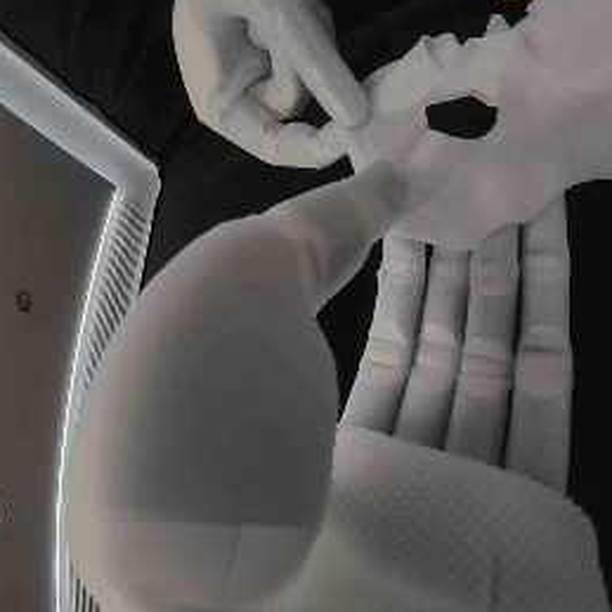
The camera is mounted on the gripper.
the spot at pixel (95, 296) depth (from camera) (cm):
109.6
measured depth of the spot at pixel (119, 50) (cm):
104.7
nearer the camera, the spot at pixel (190, 133) or the spot at pixel (62, 251):
spot at pixel (62, 251)
camera distance the spot at pixel (171, 88) minus the spot at pixel (164, 36) (cm):
20.2
the spot at pixel (64, 100) distance from viewpoint (cm):
109.2
3D dist the spot at pixel (164, 36) to the spot at pixel (190, 133) (cm):
39.0
